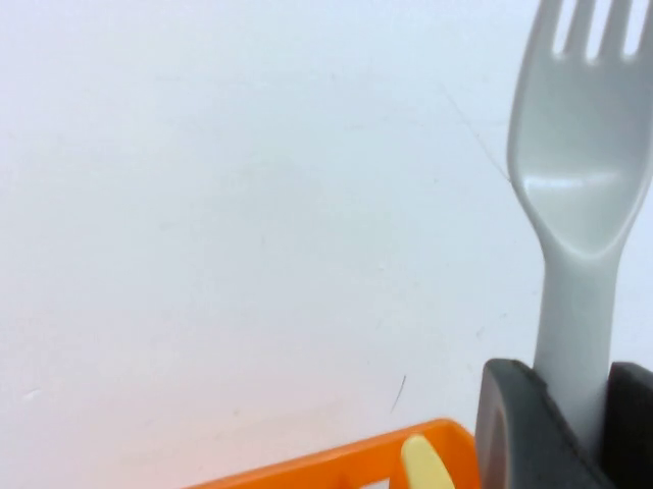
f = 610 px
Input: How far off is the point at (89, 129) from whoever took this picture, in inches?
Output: 11.3
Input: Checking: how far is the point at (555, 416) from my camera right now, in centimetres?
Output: 8.9
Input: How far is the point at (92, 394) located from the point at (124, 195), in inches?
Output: 4.2
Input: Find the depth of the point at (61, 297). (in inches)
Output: 11.9
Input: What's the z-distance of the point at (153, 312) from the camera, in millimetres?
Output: 325
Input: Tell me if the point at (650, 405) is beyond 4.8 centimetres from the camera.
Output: yes
